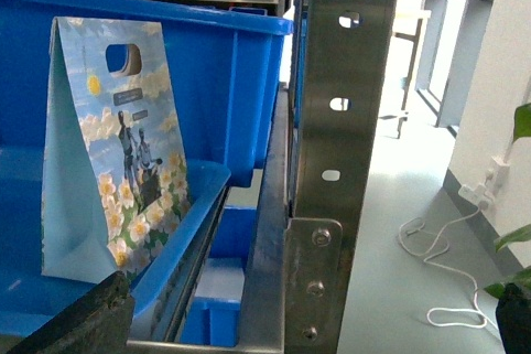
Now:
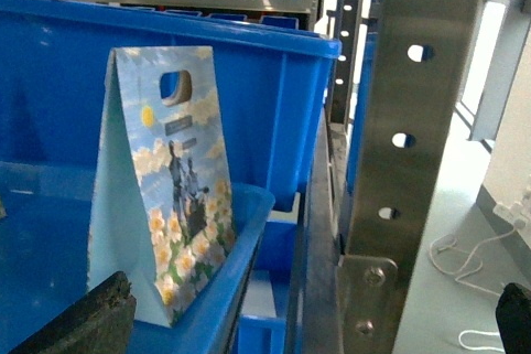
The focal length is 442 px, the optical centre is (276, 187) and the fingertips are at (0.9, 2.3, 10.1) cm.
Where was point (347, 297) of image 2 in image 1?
[297, 258]
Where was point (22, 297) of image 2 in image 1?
out of view
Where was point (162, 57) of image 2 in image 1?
[107, 29]
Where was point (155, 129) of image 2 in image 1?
[103, 98]
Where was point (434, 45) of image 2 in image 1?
[362, 13]
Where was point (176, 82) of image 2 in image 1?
[125, 55]
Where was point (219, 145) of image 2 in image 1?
[172, 118]
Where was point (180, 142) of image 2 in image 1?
[130, 113]
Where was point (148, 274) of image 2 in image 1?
[101, 237]
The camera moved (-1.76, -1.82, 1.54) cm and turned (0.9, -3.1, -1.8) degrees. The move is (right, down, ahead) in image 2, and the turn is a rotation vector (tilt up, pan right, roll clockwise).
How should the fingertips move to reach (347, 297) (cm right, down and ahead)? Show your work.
Same point in image 1: (297, 258)
Lens distortion: small
Without the rotation = (297, 258) rotated by (-0.9, 3.1, 1.8) degrees = (319, 266)
Disparity in y = 266 − 297 = -31 px
Pixels from centre = 266 − 187 = 79 px
Depth = (focal length × move down − pixels from centre × move ahead) / disparity = (442 × (-1.82) − 79 × 1.54) / (-31) = (-804.44 − 121.66) / (-31) = -926.1 / (-31) = 29.9 cm
Right of the camera = (x − centre x) × depth / focal length = (347 − 276) × 29.9 / 442 = 4.8 cm
Down from the camera = (y − centre y) × depth / focal length = (297 − 187) × 29.9 / 442 = 7.4 cm
From the fingertips = (right, down, depth) − fingertips = (4.8, 7.4, 29.9) − (0.9, 2.3, 10.1) = (3.9, 5.1, 19.8) cm
Would closing now pinch that exact spot? no
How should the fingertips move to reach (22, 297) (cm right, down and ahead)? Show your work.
Same point in image 1: out of view, so can't triangulate
Depth by eye ≈ 28.3 cm
Right of the camera = (x − centre x) × depth / focal length = (22 − 276) × 28.3 / 442 = -16.3 cm
Down from the camera = (y − centre y) × depth / focal length = (297 − 187) × 28.3 / 442 = 7.0 cm
From the fingertips = (right, down, depth) − fingertips = (-16.3, 7.0, 28.3) − (0.9, 2.3, 10.1) = (-17.2, 4.7, 18.2) cm
Would closing now pinch that exact spot? no
